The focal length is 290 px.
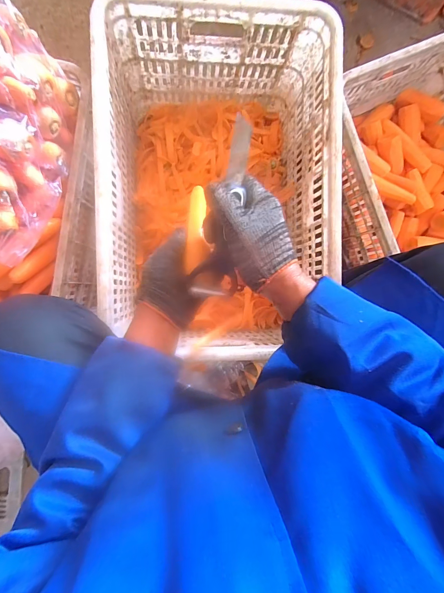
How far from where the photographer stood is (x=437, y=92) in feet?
2.392

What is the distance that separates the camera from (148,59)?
0.591 meters

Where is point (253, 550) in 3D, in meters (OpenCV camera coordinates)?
(0.018, 0.143, 0.163)

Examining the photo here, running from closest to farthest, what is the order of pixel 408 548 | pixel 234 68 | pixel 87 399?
pixel 408 548 → pixel 87 399 → pixel 234 68

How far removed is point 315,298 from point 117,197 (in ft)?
1.392

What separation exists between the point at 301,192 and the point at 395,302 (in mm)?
350

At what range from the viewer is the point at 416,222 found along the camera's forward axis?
741 millimetres

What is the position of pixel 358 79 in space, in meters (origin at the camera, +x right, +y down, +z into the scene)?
(0.268, -0.427, 0.583)

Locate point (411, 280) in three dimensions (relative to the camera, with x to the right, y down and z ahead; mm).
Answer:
(237, -19, 373)

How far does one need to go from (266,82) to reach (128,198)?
41.4 cm

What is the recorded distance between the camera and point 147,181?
724mm

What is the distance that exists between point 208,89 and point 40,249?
52.6 cm

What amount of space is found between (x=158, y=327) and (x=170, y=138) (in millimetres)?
579

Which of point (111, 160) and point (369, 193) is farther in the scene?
point (369, 193)

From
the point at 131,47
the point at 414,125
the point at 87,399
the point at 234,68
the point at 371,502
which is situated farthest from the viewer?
the point at 414,125

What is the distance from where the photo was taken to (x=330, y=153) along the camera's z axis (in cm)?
51.8

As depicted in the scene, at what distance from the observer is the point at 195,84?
0.666 m

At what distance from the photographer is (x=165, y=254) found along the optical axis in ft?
1.144

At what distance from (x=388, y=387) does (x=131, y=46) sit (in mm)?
720

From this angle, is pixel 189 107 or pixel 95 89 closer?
pixel 95 89

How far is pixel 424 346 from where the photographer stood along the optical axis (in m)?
0.295

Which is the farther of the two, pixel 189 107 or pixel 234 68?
pixel 189 107

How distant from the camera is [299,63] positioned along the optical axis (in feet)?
2.003
